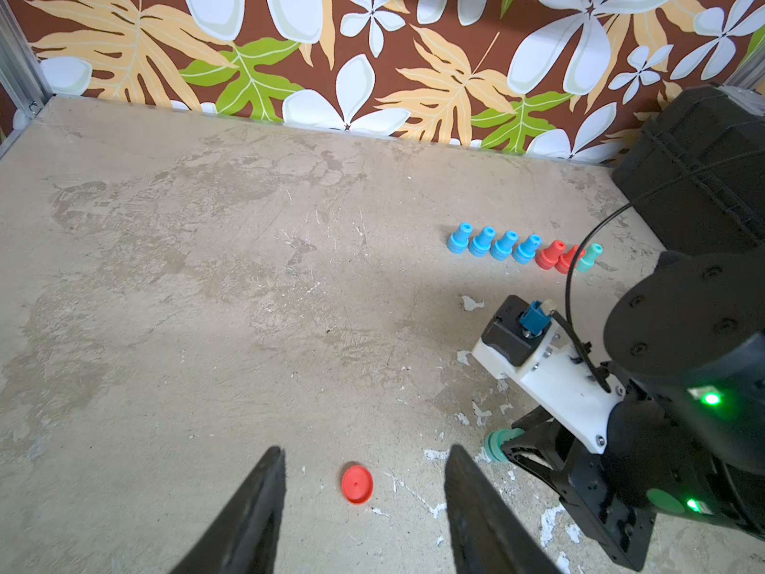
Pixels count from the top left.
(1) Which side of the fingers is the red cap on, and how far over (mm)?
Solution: 10 mm left.
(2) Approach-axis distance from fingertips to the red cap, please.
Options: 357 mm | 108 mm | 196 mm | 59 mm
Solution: 108 mm
